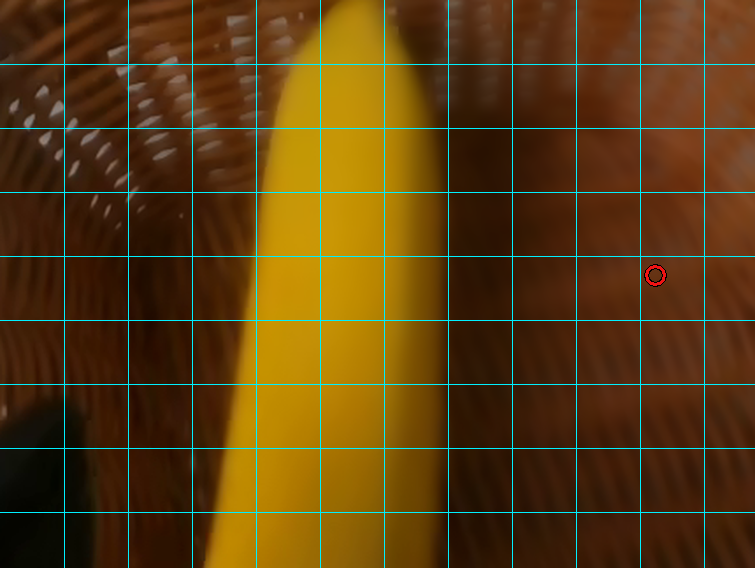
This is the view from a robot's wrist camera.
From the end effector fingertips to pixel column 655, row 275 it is 122 millimeters.
